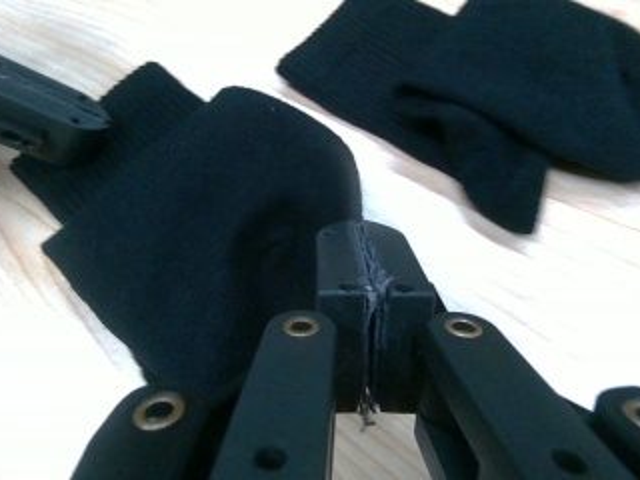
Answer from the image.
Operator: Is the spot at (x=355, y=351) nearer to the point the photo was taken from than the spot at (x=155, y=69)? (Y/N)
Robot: Y.
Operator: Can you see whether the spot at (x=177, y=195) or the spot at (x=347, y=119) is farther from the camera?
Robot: spot at (x=347, y=119)
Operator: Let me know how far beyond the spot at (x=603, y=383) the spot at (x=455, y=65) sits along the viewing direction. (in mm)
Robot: 29
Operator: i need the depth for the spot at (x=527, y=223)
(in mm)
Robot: 139
